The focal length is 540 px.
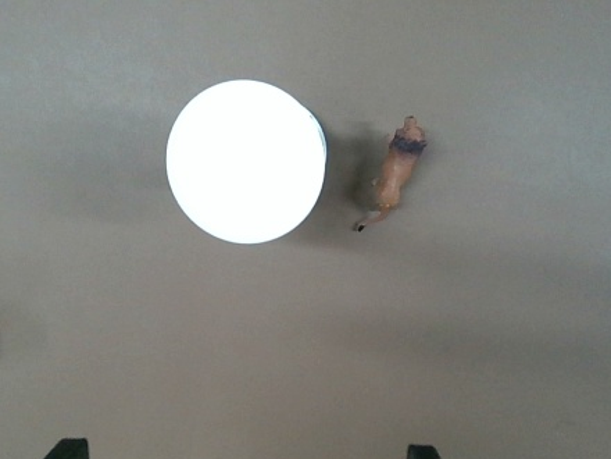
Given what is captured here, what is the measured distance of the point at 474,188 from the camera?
2.040 ft

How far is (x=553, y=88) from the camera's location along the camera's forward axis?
23.96 inches

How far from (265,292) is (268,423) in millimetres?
169

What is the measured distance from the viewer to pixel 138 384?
64.7 centimetres

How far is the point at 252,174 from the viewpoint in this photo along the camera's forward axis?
39.0 cm

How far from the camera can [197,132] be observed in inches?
14.99

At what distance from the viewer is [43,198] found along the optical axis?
615mm

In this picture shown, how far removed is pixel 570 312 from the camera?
643 millimetres

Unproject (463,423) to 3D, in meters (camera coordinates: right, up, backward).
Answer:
(0.196, -0.242, -0.661)

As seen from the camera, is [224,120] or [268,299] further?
[268,299]

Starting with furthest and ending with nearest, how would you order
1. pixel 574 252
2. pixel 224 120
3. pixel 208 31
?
pixel 574 252
pixel 208 31
pixel 224 120

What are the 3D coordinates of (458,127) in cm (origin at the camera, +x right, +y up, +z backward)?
(16.9, 11.2, -61.3)

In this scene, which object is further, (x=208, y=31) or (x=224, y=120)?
(x=208, y=31)

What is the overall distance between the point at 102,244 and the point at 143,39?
0.766 feet

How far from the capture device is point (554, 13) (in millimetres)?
598

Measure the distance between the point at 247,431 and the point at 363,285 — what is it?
0.772ft

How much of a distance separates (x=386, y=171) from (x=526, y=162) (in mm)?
172

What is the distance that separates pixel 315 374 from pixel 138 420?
0.23m

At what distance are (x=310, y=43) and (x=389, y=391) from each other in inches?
16.30

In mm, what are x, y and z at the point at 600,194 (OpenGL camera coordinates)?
(333, 39, -625)

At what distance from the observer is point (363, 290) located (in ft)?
2.09

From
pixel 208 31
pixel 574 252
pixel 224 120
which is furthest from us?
pixel 574 252
